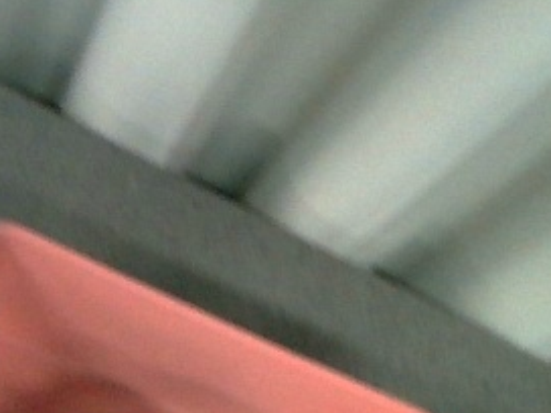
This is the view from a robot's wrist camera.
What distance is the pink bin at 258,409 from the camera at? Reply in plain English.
The z-distance from the camera to the pink bin at 258,409 is 0.452 m.
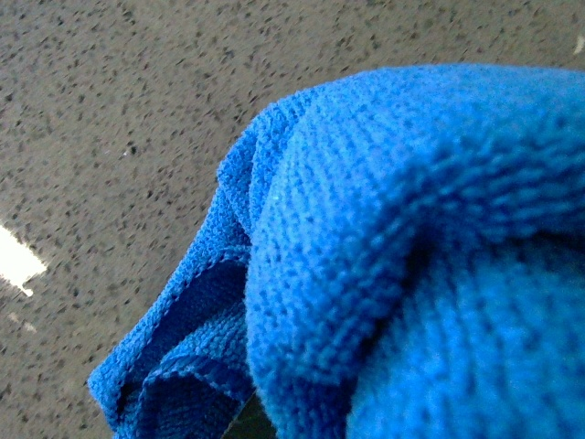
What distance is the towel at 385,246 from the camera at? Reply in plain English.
The z-distance from the camera to the towel at 385,246 is 0.056 m.
